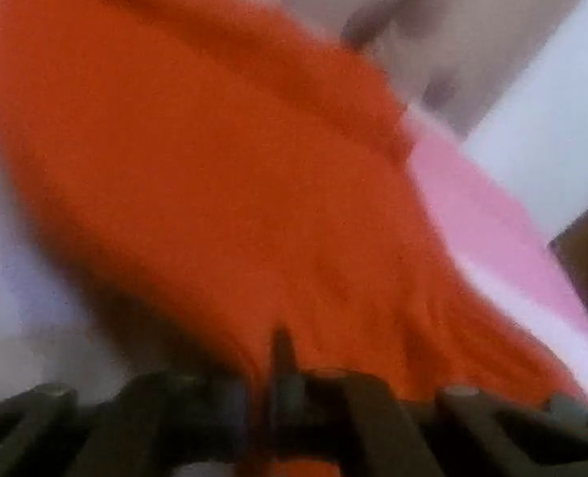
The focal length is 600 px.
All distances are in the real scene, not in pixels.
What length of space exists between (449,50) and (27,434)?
77.1 cm

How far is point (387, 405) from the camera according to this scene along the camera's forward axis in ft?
0.298

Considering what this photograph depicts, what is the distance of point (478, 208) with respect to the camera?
65.7cm

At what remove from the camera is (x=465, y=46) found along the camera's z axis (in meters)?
0.747

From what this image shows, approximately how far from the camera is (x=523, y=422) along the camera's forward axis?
82 mm

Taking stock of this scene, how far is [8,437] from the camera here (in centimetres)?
7.3

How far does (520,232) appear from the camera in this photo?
723 mm

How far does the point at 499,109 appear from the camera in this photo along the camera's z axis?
843 mm

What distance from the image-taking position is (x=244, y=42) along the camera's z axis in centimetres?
40.8

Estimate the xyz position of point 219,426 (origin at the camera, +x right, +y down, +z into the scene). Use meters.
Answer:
(-0.012, 0.031, 0.095)

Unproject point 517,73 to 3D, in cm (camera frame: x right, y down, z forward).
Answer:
(32.6, -23.2, 79.6)

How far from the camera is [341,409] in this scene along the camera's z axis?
0.315 ft

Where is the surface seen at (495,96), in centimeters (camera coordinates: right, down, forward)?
(29.8, -20.2, 82.1)
